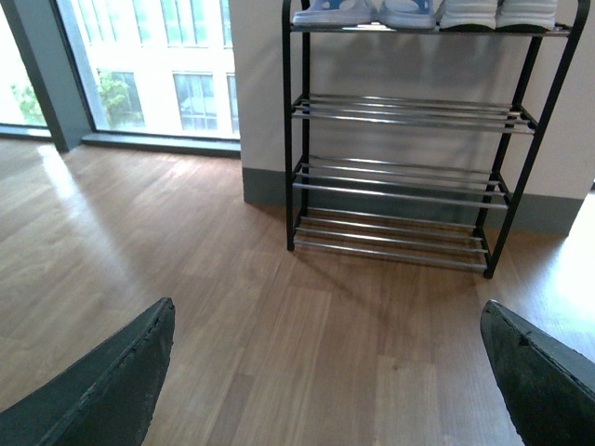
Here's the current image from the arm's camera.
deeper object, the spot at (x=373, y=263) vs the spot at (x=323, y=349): the spot at (x=373, y=263)
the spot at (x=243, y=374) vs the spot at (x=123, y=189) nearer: the spot at (x=243, y=374)
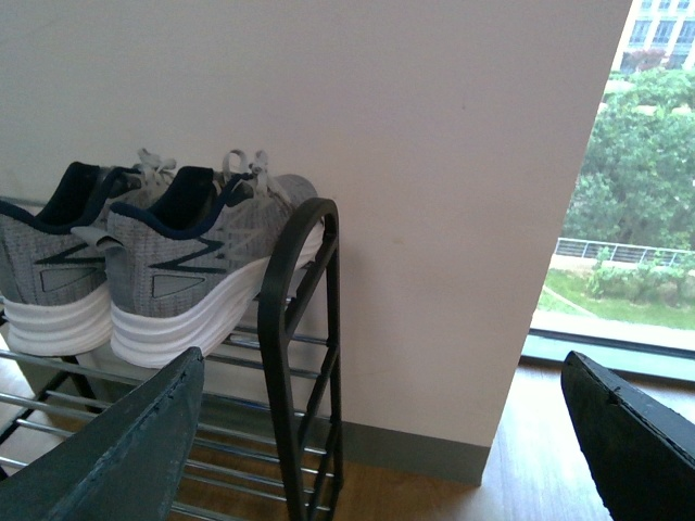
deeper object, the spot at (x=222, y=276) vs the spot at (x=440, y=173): the spot at (x=440, y=173)
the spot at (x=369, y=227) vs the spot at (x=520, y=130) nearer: the spot at (x=520, y=130)
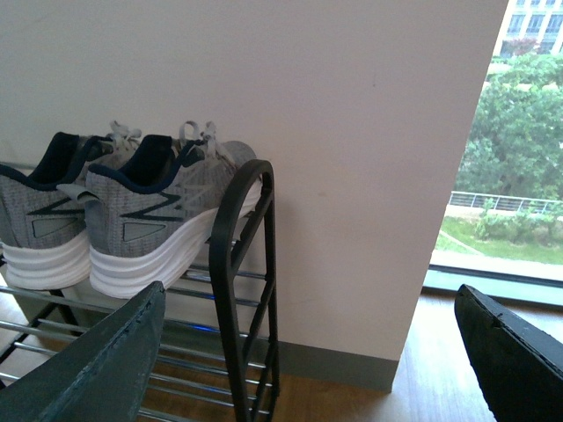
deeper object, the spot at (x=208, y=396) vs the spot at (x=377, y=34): the spot at (x=208, y=396)
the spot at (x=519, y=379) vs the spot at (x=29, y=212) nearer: the spot at (x=519, y=379)
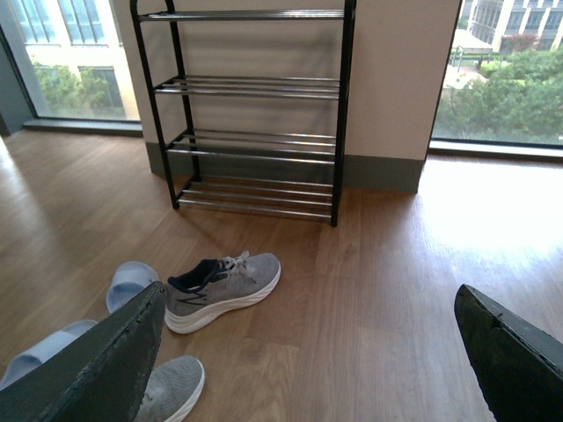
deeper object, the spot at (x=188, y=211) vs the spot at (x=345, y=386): the spot at (x=188, y=211)
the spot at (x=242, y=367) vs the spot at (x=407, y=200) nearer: the spot at (x=242, y=367)
